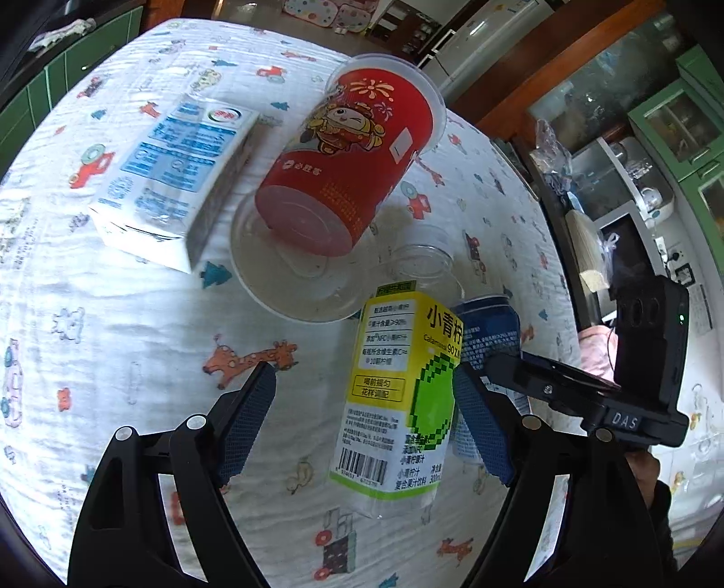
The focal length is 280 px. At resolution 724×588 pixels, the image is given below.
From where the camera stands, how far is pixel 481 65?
107.2cm

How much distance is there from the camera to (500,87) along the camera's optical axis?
711 mm

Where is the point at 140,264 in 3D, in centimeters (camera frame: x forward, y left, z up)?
(11.9, 12.6, 1.5)

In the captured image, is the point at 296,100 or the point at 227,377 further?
the point at 296,100

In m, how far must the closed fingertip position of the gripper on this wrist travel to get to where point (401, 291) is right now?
0.040

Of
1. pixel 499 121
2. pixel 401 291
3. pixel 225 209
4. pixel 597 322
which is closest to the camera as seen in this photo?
pixel 401 291

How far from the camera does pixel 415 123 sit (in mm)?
139

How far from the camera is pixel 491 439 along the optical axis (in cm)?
7.2

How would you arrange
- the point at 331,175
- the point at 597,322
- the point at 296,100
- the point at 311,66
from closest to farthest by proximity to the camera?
1. the point at 331,175
2. the point at 296,100
3. the point at 311,66
4. the point at 597,322

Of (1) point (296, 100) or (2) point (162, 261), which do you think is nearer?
(2) point (162, 261)

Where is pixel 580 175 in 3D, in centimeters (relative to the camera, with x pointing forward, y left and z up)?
(83.2, -90.5, 49.0)

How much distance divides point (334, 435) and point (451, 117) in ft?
1.660

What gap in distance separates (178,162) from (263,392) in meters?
0.119

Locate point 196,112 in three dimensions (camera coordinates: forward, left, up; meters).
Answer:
(0.122, 0.103, 0.111)

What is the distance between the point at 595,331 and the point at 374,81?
2.310ft

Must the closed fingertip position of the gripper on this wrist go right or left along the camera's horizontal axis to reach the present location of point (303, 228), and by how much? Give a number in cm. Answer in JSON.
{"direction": "left", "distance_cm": 3.1}

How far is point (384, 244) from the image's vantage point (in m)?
0.213

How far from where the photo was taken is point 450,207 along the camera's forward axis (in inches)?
11.19

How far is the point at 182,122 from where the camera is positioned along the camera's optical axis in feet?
0.379

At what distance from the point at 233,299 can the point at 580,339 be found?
698 mm

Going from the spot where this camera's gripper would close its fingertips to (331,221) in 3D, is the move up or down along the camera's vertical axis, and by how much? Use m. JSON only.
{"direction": "up", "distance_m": 0.067}

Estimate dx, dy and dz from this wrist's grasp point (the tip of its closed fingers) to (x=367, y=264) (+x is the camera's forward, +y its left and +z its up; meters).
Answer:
(0.067, -0.003, 0.054)

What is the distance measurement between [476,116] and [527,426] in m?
1.089

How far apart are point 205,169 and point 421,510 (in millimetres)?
249

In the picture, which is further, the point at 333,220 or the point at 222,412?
the point at 333,220

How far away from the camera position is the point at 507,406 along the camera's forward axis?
79mm

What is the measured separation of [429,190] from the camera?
0.275m
